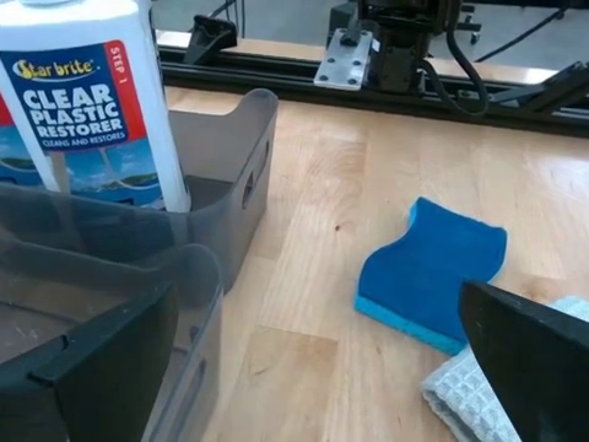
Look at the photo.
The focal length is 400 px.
Query: Reading the photo row by row from the top, which of the white bottle near (70, 49) or the blue sponge would you reach first?
Result: the white bottle
Query: If a finger tracing straight across the picture must touch the blue sponge before the white bottle near (70, 49), does it start from the right or left?
Result: right
Query: If the image's left-right axis were kept as is, which side of the blue sponge would the white bottle near (70, 49) be on: right or left?
Result: left
Query: Suppose we store range-from-camera for the blue sponge and the white bottle near (70, 49). Which gets the minimum of the two ranges, the white bottle near (70, 49) or the blue sponge?
Result: the white bottle
Query: Would the camera flash's light be weaker by the time it reached the white bottle near (70, 49) than at the blue sponge?
Result: no
